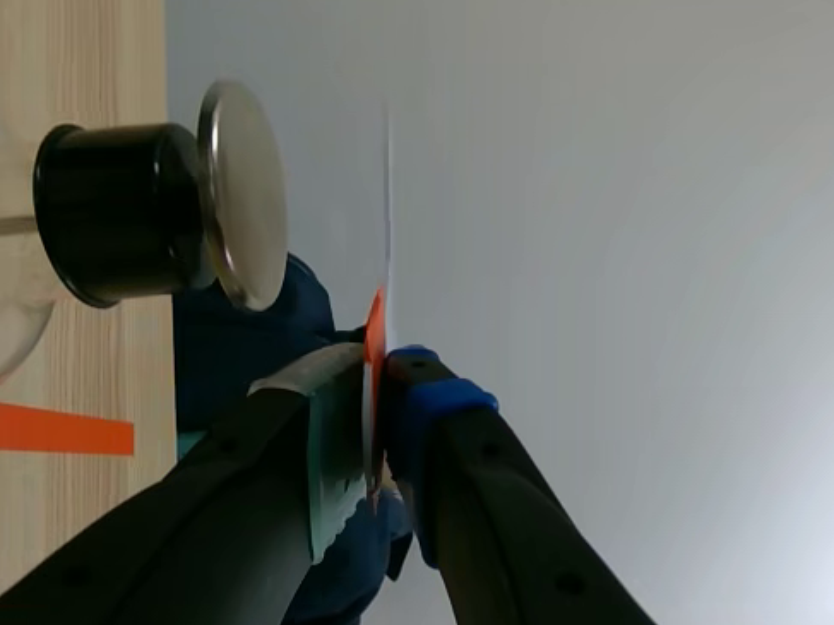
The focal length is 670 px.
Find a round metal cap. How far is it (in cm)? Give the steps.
Location: (244, 196)
Edge pixels: (235, 83), (250, 307)
Apparent size = √((250 − 235)² + (307 − 83)²) = 225 px
Physical size ≈ 4.7 cm
Depth = focal length × physical size ÷ apparent size = 670 × 4.7 ÷ 225 = 14.0 cm
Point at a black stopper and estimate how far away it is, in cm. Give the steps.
Location: (113, 190)
Edge pixels: (110, 130), (130, 296)
Apparent size = √((130 − 110)² + (296 − 130)²) = 167 px
Physical size ≈ 3.4 cm
Depth = focal length × physical size ÷ apparent size = 670 × 3.4 ÷ 167 = 13.6 cm
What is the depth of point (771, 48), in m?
0.819
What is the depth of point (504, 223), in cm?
92.4
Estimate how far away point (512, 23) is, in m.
0.792
